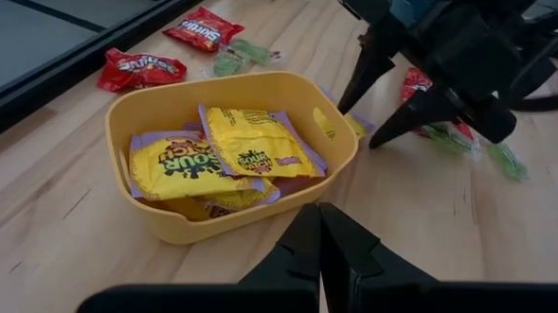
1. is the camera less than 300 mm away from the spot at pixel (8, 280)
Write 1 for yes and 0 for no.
1
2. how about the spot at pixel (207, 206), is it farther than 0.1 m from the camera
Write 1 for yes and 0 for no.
1
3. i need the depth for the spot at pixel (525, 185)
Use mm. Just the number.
297
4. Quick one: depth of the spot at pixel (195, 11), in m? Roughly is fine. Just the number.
0.40
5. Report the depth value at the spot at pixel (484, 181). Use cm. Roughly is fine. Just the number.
29
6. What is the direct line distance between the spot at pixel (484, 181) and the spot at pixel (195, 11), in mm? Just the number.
387
